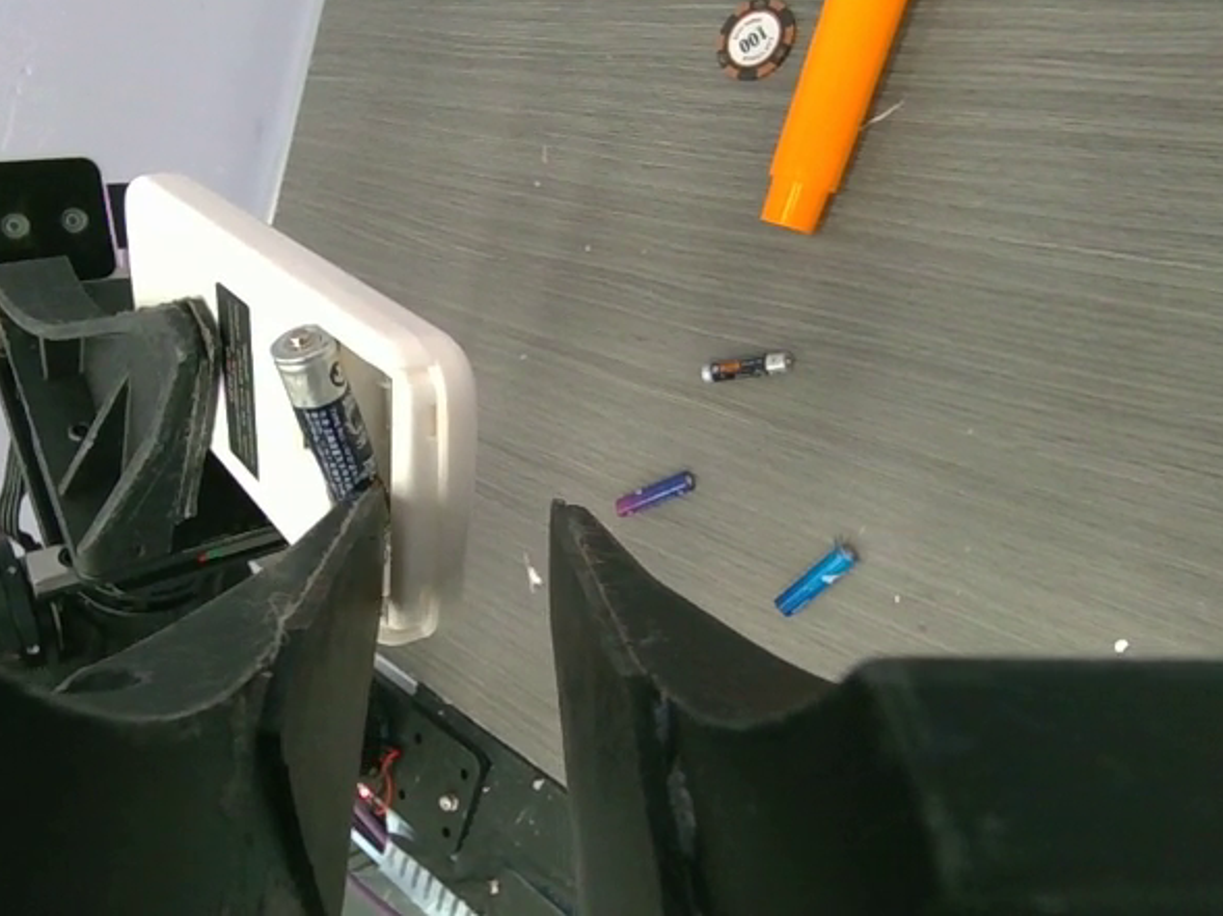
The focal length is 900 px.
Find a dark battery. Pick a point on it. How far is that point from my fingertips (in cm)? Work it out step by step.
Where the fingertips would meet: pixel (462, 522), depth ≈ 14.9 cm
Dark battery: pixel (308, 354), depth ≈ 13.7 cm
Forward = object depth − fingertip depth = 13.7 − 14.9 = -1.2 cm
Right of the fingertips ≈ -2.3 cm
Down from the fingertips ≈ -2.7 cm
Distance = √(forward² + right² + down²) = √((-1.2)² + (-2.3)² + (-2.7)²) = 3.7 cm
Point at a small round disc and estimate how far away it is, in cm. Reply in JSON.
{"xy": [752, 48], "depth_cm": 44.3}
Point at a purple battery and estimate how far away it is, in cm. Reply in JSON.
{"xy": [661, 491], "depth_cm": 45.9}
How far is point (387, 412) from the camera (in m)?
0.135
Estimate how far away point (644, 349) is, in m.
0.477
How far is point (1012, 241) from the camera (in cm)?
36.7
